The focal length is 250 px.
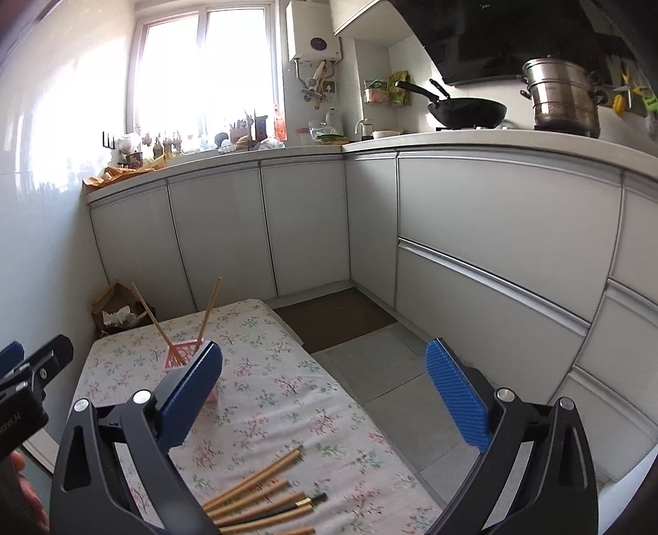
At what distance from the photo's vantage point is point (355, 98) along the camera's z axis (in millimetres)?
1297

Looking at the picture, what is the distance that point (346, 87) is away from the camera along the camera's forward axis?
1.331m

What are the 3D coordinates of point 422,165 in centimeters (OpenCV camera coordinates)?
(30.6, -33.3, 69.8)

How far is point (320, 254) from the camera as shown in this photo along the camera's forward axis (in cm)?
124.5

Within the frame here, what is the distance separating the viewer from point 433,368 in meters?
0.102

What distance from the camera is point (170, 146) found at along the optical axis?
4.026ft

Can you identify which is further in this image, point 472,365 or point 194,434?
point 472,365

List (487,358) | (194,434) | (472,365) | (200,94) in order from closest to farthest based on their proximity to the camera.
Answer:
(194,434)
(487,358)
(472,365)
(200,94)

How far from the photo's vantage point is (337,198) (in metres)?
1.175

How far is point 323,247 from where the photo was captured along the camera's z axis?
1239mm

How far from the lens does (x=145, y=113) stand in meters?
1.112

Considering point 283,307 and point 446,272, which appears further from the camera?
point 283,307

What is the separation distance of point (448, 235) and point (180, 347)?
741 millimetres

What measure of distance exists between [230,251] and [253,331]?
0.561m

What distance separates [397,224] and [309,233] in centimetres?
44.5

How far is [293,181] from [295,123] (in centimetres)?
68.8

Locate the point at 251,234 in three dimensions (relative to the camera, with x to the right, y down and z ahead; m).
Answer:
(-0.315, -0.165, 1.068)

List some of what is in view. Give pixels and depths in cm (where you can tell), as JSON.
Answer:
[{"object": "wok", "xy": [466, 110], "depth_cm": 64.4}, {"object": "steel pot", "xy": [564, 98]}]
